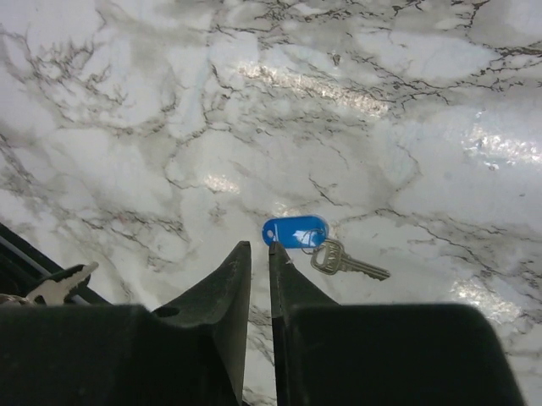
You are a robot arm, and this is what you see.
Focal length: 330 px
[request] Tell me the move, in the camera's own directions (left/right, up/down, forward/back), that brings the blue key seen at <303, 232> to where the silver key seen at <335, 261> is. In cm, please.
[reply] right by 2.3 centimetres / down by 2.1 centimetres / forward by 0.6 centimetres
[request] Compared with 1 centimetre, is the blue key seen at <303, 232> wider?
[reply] yep
